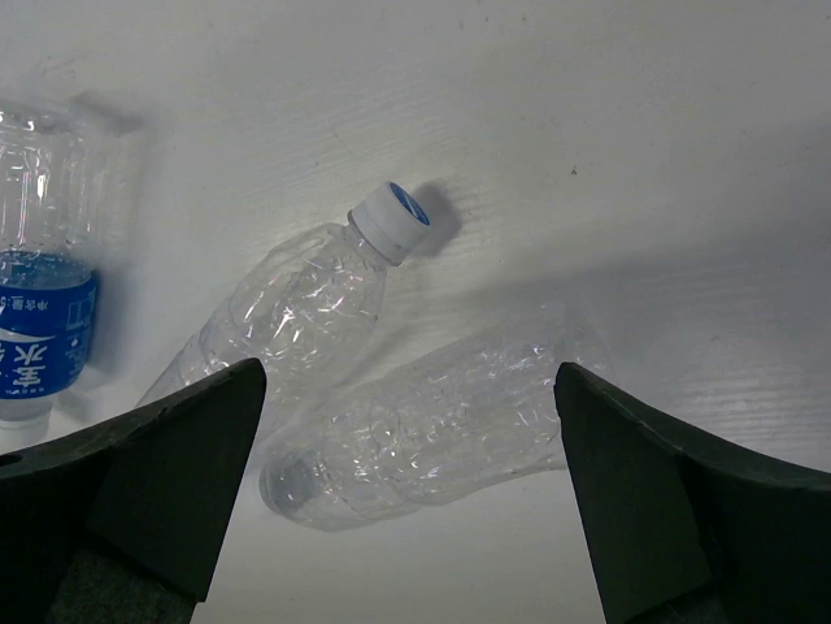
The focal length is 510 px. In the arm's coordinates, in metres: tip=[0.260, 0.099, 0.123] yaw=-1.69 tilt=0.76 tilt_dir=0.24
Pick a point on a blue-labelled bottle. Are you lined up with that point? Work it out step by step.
Blue-labelled bottle: at (49, 150)
Spot straight below the gripper: (486, 312)
Gap right in the image: about -0.264 m
Gap up in the image: about 0.087 m
Image right, in the arm's axes = (cos(yaw), sin(yaw)) = (cos(-1.69), sin(-1.69)) = (-0.119, -0.993)
Image up, in the arm's axes = (-sin(yaw), cos(yaw)) = (0.993, -0.119)
Move = gap right * image right + gap up * image up = -0.264 * (-0.119, -0.993) + 0.087 * (0.993, -0.119) = (0.118, 0.252) m
Goal = tip + move = (0.260, 0.099) + (0.118, 0.252) = (0.378, 0.351) m
Length of the move = sqrt(0.118^2 + 0.252^2) = 0.278 m
Lined up (within 0.02 m)? 0.278 >= 0.02, so no
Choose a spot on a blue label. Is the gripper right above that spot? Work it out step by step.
Blue label: at (44, 324)
Spot straight below the gripper: (486, 312)
Gap right in the image: about -0.228 m
Gap up in the image: about -0.010 m
Image right, in the arm's axes = (cos(yaw), sin(yaw)) = (cos(-1.69), sin(-1.69)) = (-0.119, -0.993)
Image up, in the arm's axes = (-sin(yaw), cos(yaw)) = (0.993, -0.119)
Move = gap right * image right + gap up * image up = -0.228 * (-0.119, -0.993) + (-0.010) * (0.993, -0.119) = (0.017, 0.228) m
Goal = tip + move = (0.260, 0.099) + (0.017, 0.228) = (0.277, 0.327) m
Length of the move = sqrt(0.017^2 + 0.228^2) = 0.229 m
Lined up (within 0.02 m)? 0.229 >= 0.02, so no
